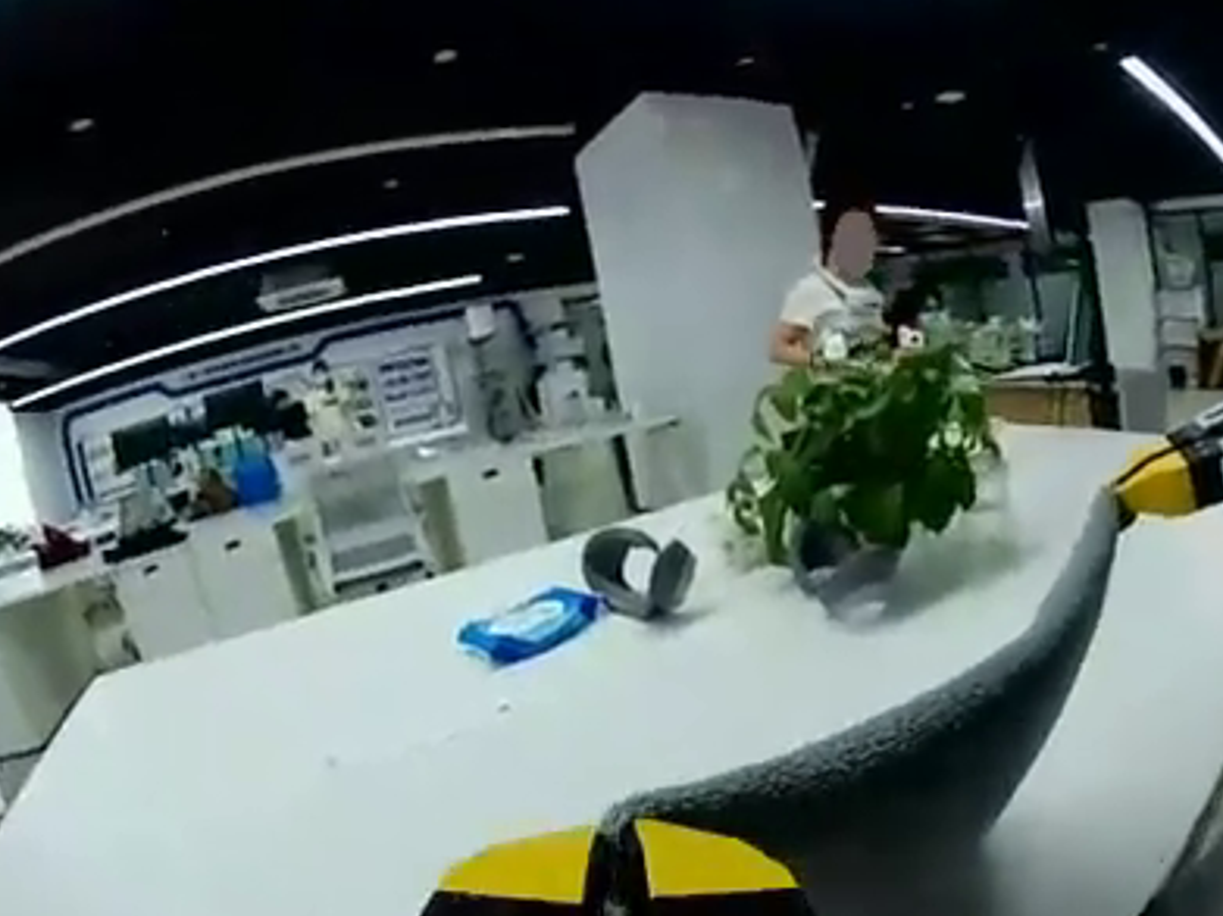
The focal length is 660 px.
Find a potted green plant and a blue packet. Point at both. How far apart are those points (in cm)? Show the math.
Potted green plant: at (867, 448), depth ≈ 78.2 cm
Blue packet: at (527, 629), depth ≈ 83.8 cm
Gap in the image plane ≈ 48.5 cm
Depth gap = 83.8 - 78.2 = 5.6 cm
Straight-line distance = √(gap in the image plane² + depth gap²) = √(48.5² + 5.6²) = 48.8 cm
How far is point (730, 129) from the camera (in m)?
3.45
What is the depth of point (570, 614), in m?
0.87
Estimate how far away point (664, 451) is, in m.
3.94
